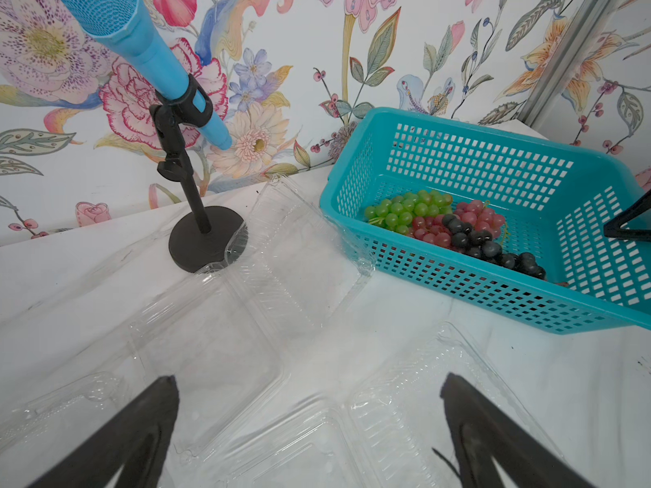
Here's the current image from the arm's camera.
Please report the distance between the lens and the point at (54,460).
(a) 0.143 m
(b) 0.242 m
b

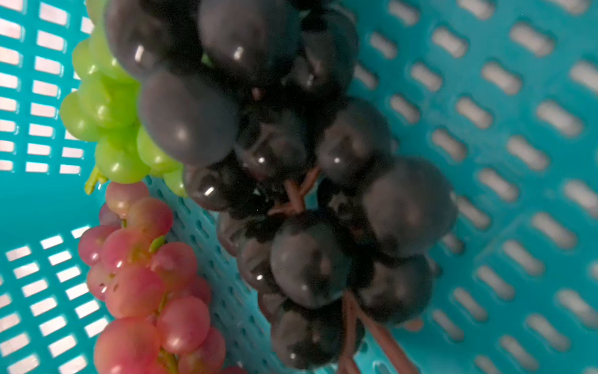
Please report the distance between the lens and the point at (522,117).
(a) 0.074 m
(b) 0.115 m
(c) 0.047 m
a

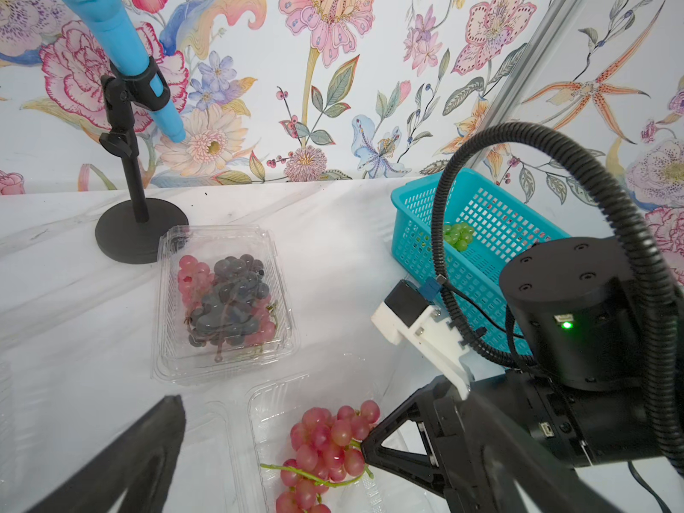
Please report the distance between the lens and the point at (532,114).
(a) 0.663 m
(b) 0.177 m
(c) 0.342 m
a

